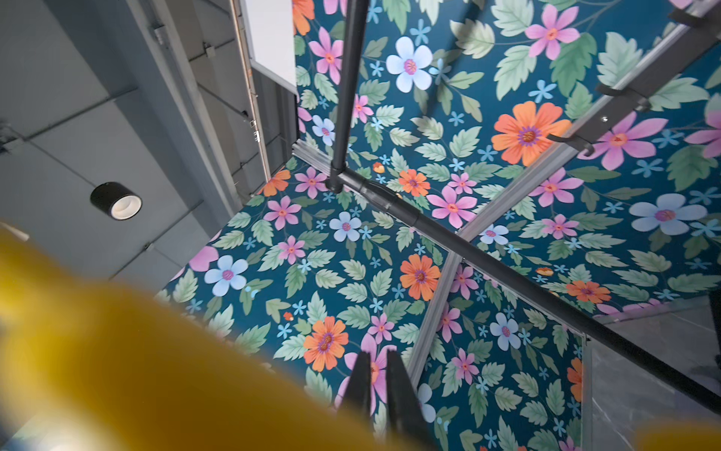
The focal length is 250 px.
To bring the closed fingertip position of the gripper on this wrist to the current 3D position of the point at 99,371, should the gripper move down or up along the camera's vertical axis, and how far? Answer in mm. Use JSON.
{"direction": "up", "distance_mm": 26}

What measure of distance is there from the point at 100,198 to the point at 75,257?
1.481 meters

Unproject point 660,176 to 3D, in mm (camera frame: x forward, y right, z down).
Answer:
(385, 439, -61)

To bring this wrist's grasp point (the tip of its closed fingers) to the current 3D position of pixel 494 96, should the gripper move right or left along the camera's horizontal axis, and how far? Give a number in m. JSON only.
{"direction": "right", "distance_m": 0.197}

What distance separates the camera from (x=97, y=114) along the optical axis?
182.1 cm

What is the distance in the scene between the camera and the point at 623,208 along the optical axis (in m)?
0.442

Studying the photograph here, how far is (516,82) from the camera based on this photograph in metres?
0.382

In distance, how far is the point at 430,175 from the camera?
599 mm

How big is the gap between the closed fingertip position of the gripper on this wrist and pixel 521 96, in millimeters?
440

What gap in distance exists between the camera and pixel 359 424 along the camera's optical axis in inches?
2.44

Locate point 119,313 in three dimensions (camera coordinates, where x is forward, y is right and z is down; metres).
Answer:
(0.054, -0.054, 0.019)

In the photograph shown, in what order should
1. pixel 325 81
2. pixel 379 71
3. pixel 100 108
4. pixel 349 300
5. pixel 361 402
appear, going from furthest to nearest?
pixel 100 108
pixel 349 300
pixel 325 81
pixel 379 71
pixel 361 402

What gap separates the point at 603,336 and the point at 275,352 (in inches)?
21.69

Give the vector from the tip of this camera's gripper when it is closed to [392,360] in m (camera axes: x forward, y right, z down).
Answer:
(-0.007, 0.006, -0.005)

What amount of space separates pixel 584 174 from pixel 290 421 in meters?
0.551

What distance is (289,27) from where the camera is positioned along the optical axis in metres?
0.615

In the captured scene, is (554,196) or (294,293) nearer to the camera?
(554,196)

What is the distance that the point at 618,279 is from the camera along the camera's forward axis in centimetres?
54.8

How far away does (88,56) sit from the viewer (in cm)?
162.9

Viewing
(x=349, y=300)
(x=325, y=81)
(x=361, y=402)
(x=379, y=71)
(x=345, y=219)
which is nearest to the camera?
(x=361, y=402)

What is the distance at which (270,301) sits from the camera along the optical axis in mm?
566

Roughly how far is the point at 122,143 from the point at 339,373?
104.33 inches

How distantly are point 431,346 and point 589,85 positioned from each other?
546mm

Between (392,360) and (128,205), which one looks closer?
(392,360)

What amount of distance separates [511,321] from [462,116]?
528 millimetres

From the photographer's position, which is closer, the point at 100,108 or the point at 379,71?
the point at 379,71

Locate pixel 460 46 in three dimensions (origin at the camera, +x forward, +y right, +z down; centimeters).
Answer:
(38.5, 13.4, -24.6)
